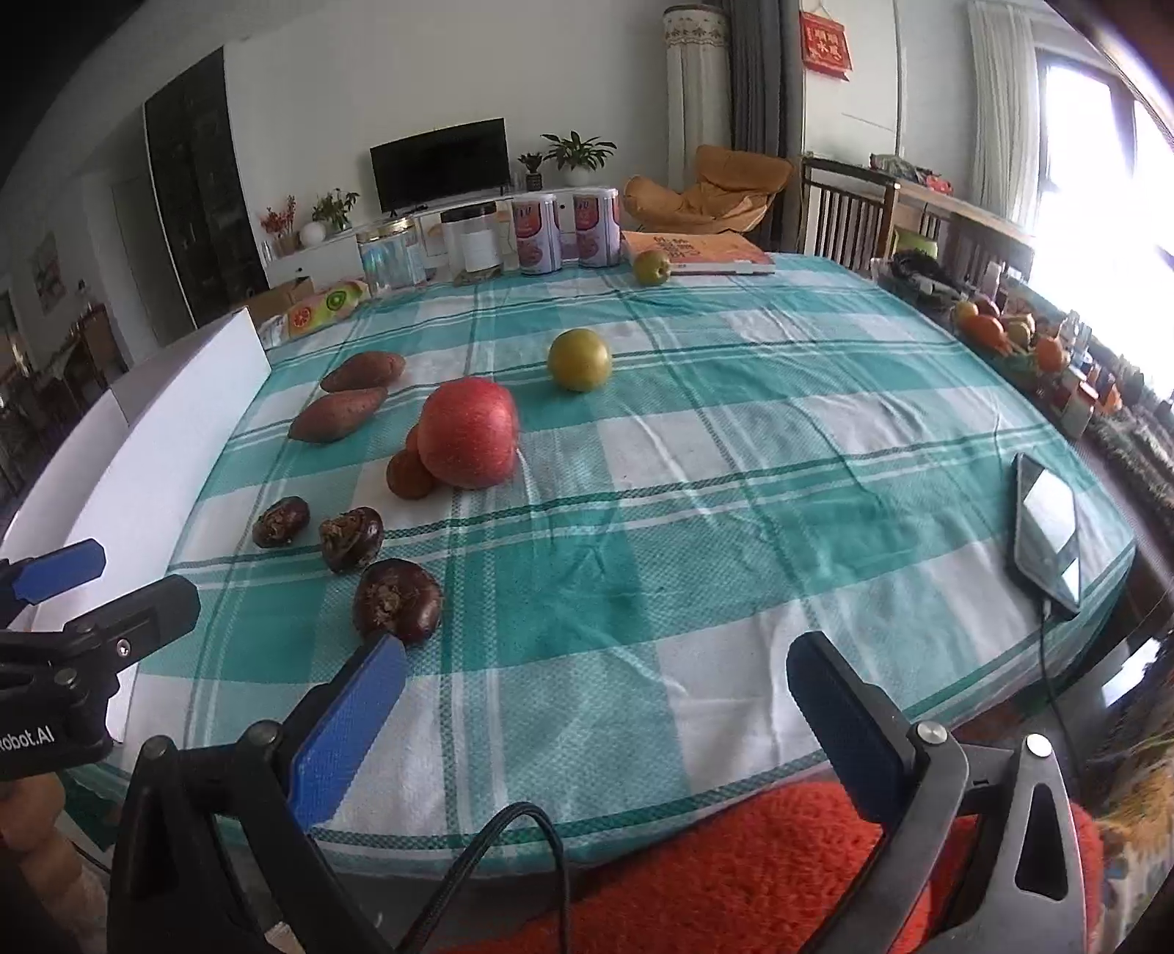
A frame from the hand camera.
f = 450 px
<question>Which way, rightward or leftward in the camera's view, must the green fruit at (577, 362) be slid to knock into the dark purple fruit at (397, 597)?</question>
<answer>leftward</answer>
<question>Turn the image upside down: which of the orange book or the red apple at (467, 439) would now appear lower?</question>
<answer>the orange book</answer>
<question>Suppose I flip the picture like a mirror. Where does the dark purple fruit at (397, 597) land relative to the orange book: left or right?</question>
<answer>right</answer>
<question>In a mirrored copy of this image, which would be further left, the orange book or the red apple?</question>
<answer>the orange book</answer>
